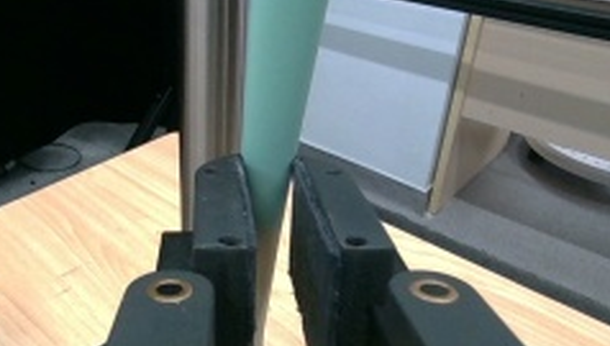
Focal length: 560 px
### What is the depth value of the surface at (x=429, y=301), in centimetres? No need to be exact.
About 7 centimetres.

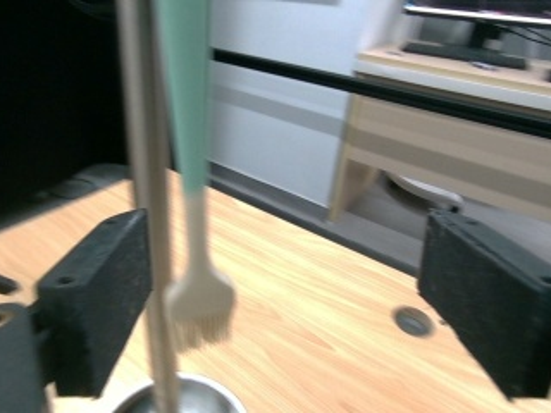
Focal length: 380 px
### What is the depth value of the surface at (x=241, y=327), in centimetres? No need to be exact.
About 44 centimetres.

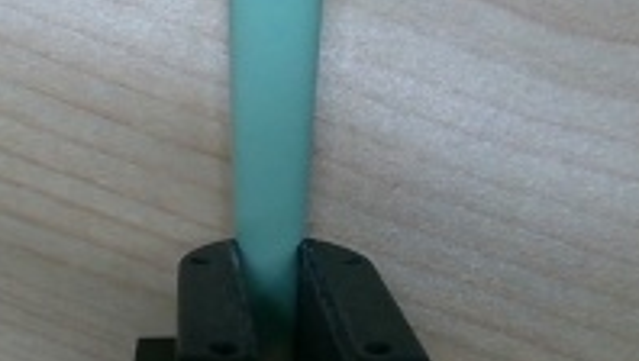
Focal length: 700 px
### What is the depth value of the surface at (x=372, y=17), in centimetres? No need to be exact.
About 11 centimetres.

